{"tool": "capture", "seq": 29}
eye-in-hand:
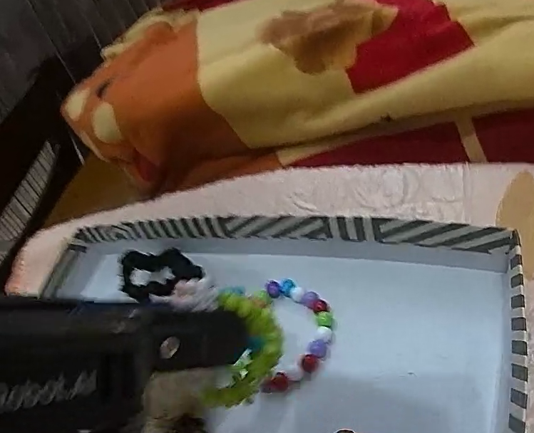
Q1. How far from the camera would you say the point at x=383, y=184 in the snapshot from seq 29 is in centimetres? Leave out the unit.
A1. 27.8

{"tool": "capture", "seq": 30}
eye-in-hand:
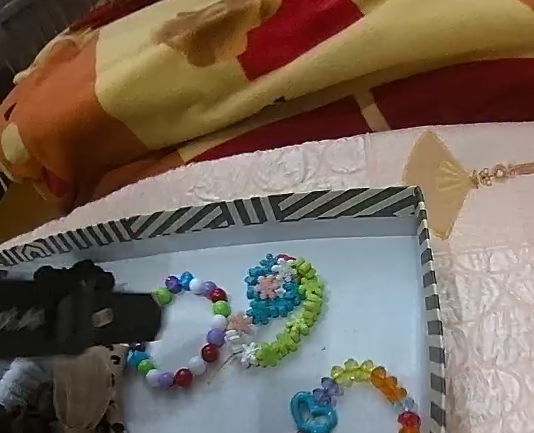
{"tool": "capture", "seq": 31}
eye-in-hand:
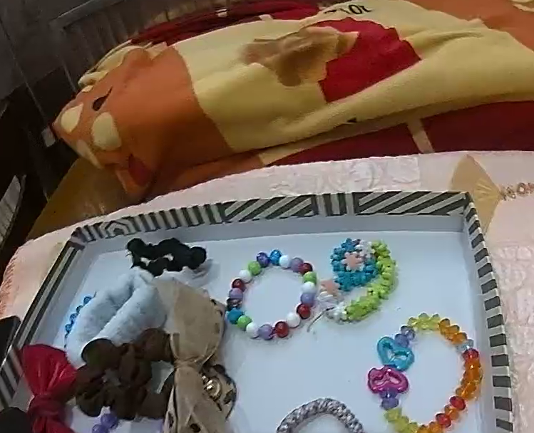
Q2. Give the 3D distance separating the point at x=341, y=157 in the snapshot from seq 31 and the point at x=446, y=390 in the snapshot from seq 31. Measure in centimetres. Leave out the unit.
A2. 21.8

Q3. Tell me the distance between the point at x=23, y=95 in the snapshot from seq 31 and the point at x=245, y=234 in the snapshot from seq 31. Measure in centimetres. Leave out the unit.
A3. 54.9

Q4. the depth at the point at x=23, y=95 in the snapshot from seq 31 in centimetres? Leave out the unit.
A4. 64.4

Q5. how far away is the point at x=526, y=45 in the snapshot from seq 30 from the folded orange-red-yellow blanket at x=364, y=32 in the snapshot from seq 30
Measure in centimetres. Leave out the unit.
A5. 10.1

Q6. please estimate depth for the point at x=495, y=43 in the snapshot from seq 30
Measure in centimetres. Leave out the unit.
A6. 23.4

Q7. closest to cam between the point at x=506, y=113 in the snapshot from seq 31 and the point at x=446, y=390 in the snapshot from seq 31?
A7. point at x=446, y=390 in the snapshot from seq 31

